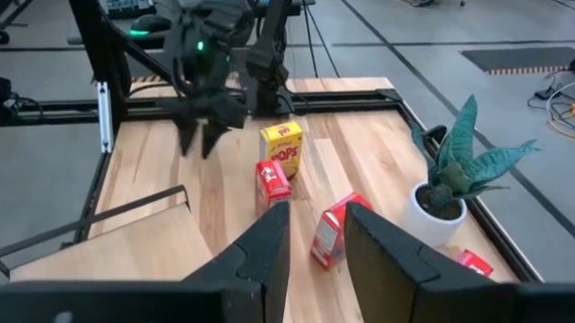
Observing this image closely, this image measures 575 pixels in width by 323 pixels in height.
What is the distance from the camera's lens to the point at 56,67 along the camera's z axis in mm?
2591

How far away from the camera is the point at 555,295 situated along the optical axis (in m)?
0.034

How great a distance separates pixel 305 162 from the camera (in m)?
0.731

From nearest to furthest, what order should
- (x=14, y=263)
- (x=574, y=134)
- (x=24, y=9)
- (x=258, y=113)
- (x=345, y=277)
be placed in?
(x=14, y=263), (x=345, y=277), (x=258, y=113), (x=574, y=134), (x=24, y=9)

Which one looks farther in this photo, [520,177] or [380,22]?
[380,22]

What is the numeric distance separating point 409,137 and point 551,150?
84.44 inches

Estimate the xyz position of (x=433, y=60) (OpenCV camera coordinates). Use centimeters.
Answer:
(143.1, -98.8, 317.6)

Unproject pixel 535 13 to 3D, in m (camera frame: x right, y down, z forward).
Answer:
(3.434, -2.055, 4.459)

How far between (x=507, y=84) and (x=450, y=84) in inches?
22.23

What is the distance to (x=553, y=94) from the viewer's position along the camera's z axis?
2.848 meters

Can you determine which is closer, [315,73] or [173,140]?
[173,140]

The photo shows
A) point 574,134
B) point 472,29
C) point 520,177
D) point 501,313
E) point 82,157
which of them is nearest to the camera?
point 501,313

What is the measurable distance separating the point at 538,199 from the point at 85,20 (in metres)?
2.362

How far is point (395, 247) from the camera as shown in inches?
2.86

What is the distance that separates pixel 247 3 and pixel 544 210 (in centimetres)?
211.3

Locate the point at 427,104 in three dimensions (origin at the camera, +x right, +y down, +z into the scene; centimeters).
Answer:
(112.1, -46.0, 260.2)

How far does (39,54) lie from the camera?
2720 millimetres

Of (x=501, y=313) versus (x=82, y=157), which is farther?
(x=82, y=157)

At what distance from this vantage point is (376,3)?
4.287 meters

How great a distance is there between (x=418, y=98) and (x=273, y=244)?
9.387 feet

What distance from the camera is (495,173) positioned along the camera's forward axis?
1.580ft

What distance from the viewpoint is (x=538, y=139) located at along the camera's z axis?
7.796ft

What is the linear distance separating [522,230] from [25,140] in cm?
288.1
